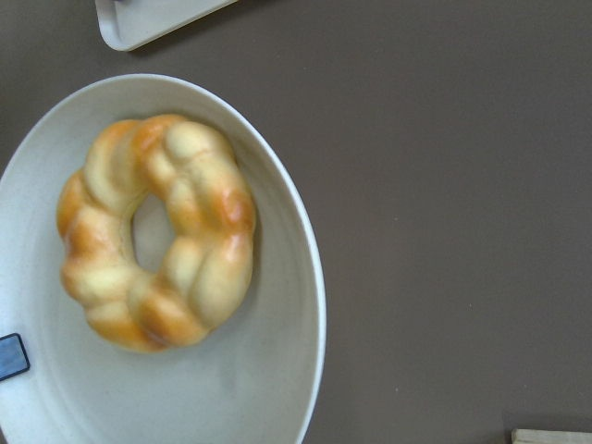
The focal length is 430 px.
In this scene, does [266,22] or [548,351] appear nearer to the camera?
[548,351]

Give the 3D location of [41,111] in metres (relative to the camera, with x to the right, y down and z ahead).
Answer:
(-0.305, -0.130, 0.508)

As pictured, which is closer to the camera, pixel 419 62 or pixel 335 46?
pixel 419 62

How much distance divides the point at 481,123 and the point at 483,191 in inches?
1.93

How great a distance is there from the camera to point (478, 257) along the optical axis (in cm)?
31.6

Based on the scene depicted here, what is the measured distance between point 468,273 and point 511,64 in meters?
0.152

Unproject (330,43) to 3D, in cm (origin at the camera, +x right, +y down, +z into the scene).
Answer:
(2.8, -14.7, 35.5)

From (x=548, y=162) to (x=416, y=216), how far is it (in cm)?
9.7

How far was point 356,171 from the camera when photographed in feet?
1.153

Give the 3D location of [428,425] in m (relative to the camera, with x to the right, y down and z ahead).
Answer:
(0.103, 0.161, 0.336)

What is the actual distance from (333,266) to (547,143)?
7.17 inches

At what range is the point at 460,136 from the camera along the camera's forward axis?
317 millimetres

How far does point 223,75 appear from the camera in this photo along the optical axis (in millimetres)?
400

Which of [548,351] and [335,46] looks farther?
[335,46]

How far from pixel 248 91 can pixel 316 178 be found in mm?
105

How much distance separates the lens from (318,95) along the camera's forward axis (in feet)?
1.187

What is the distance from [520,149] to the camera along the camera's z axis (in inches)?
11.86

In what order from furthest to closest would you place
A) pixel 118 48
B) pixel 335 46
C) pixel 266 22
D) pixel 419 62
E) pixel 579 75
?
pixel 118 48 → pixel 266 22 → pixel 335 46 → pixel 419 62 → pixel 579 75

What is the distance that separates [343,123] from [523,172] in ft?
0.458

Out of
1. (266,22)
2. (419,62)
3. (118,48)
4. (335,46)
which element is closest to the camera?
(419,62)

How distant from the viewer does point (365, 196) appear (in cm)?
34.9

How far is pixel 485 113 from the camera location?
0.310 metres

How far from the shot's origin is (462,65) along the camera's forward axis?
0.314 m
